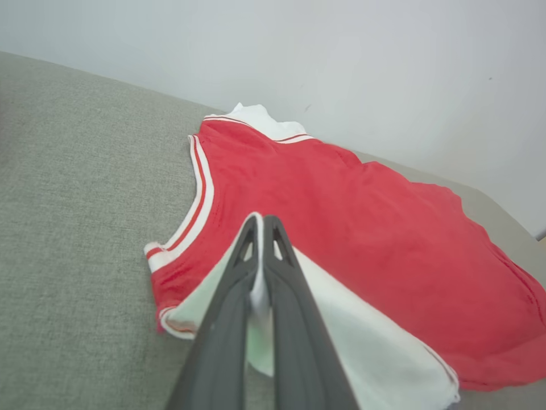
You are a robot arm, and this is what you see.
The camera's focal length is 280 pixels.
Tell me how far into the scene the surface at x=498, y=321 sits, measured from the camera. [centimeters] Looks like 26.2 cm.
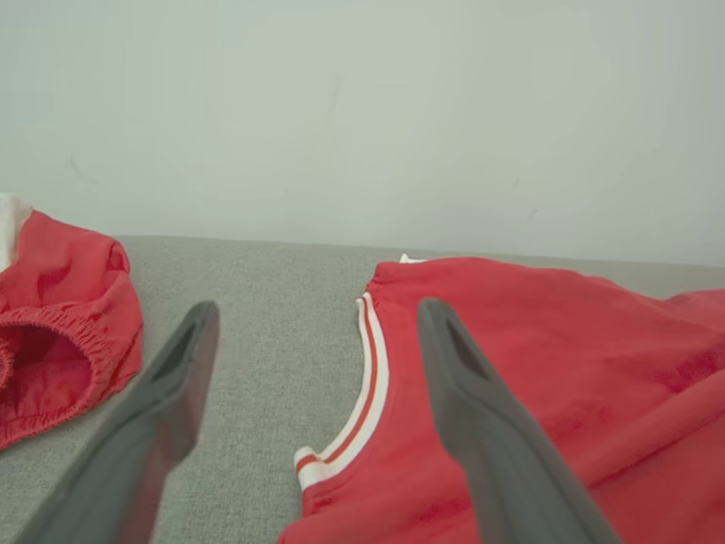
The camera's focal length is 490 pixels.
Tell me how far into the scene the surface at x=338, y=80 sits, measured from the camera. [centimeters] Looks like 57.3 cm.
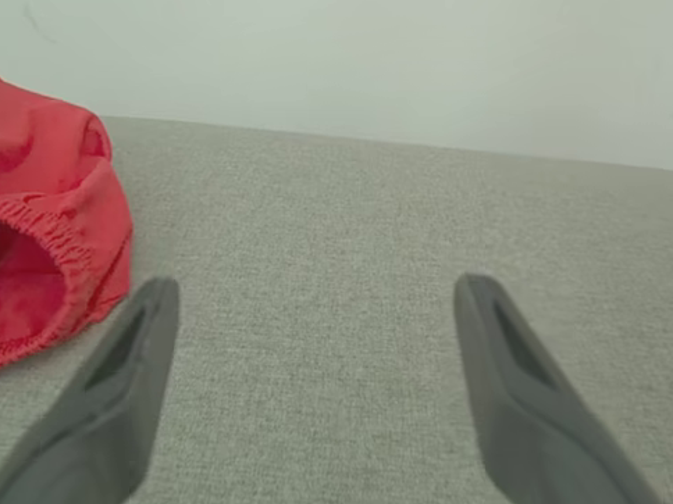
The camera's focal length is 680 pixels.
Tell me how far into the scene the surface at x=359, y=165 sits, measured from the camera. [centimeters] Looks like 41.4 cm.
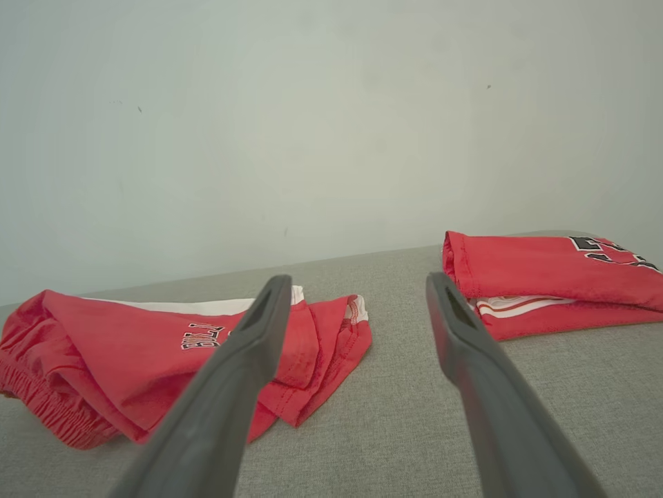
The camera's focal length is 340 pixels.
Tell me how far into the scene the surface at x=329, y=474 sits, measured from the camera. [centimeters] Looks like 20.0 cm.
